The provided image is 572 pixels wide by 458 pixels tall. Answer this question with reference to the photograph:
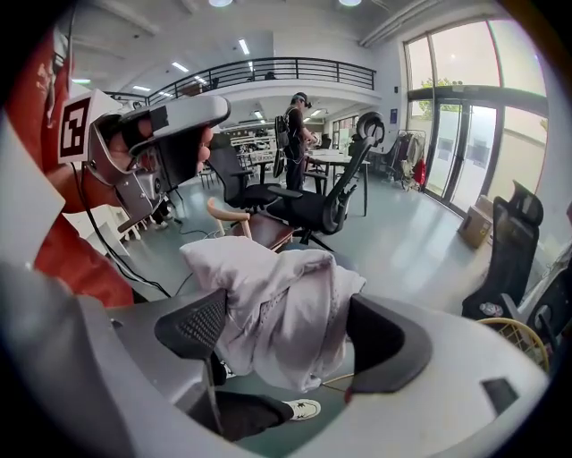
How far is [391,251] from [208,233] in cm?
235.2

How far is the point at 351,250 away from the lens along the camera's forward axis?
1356mm

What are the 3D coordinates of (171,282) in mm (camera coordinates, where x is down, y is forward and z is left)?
(591, 1121, 1224)

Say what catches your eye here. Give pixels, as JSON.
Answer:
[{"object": "garment", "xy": [278, 305]}]

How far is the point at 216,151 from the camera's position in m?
1.248

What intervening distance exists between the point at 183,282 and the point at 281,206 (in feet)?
4.093

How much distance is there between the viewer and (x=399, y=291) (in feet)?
2.978

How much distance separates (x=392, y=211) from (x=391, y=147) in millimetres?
2842

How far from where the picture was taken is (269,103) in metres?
3.616

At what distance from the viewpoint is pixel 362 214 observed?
1935mm

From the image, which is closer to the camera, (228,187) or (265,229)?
(265,229)

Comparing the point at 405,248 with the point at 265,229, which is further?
the point at 405,248

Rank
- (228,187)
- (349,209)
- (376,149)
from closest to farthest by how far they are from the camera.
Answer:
1. (228,187)
2. (349,209)
3. (376,149)

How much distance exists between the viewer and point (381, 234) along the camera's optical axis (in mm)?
1525

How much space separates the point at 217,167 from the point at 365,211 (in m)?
2.013

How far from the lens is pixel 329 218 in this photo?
866mm

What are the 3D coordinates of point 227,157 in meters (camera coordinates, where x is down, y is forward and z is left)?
(-0.785, 1.367, 0.665)

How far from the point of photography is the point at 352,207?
210.2cm
